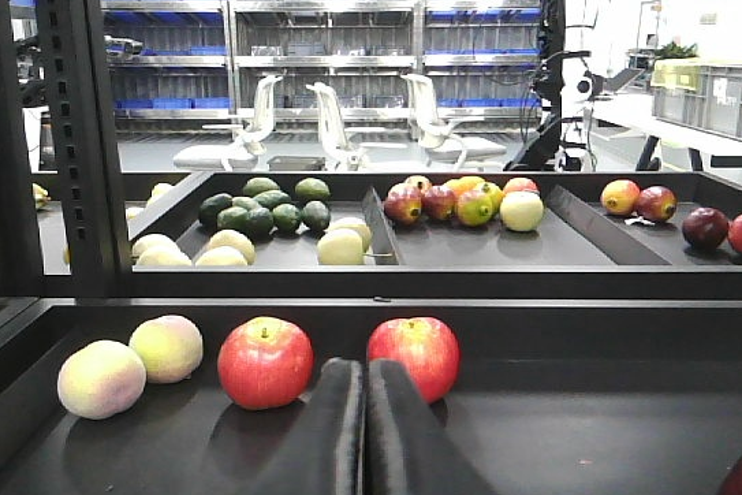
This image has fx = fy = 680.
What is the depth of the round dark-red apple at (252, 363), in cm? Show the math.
Physical size ≈ 9.8 cm
Opposite edges: (218, 368), (314, 355)
Size in pixels = sqrt((314 - 218)^2 + (368 - 355)^2) = 97 px
Distance = focal length * physical size / size in pixels = 680 * 9.8 / 97 = 68.7 cm
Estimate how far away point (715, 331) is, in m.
0.798
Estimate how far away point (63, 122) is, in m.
0.778
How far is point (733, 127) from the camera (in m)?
2.072
